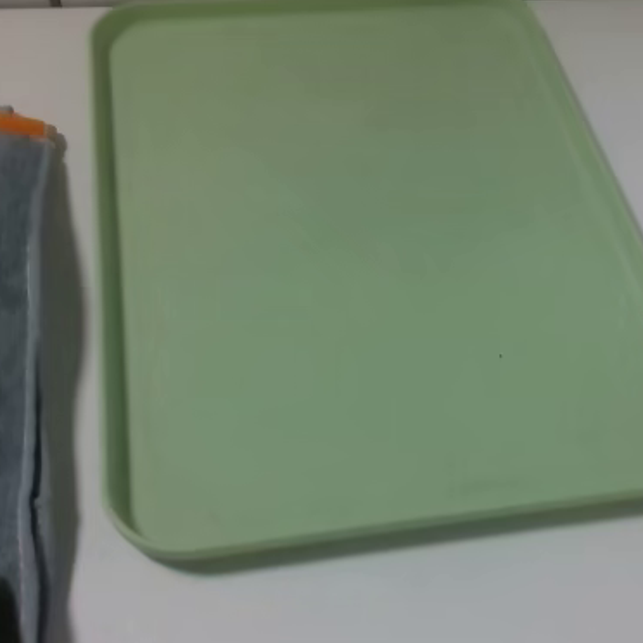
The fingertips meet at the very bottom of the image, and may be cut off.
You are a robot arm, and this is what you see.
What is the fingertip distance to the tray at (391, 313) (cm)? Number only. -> 38.5
